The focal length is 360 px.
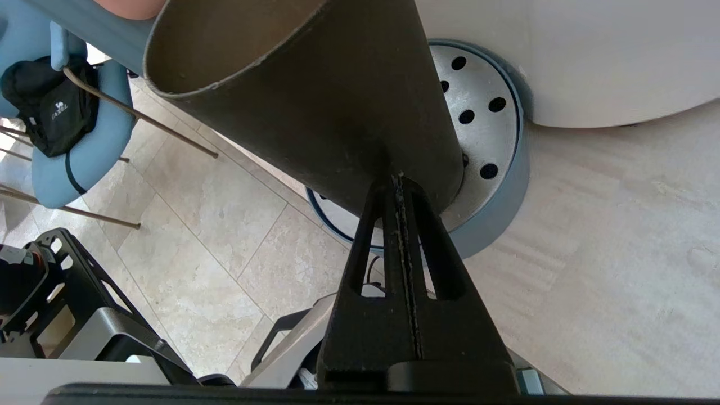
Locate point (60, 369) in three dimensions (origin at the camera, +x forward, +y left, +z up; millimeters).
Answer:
(301, 251, -137)

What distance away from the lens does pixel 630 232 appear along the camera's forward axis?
171 mm

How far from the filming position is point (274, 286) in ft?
4.015

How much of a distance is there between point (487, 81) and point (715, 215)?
11.6 cm

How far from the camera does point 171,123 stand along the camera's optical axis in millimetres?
1865

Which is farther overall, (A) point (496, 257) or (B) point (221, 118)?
(A) point (496, 257)

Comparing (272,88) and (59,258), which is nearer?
(272,88)

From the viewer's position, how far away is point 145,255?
1.616 meters

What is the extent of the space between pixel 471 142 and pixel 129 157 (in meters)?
2.248

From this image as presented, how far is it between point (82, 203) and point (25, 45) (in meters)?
1.001

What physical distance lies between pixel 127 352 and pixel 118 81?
128.0 cm

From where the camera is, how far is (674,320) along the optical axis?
154mm

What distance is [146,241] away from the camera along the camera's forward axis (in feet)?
5.411

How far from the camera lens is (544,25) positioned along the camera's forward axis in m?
0.139

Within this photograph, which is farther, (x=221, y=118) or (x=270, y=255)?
(x=270, y=255)

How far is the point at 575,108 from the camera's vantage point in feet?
0.568

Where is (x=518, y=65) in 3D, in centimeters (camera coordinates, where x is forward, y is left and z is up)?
(16.6, -7.3, 6.5)
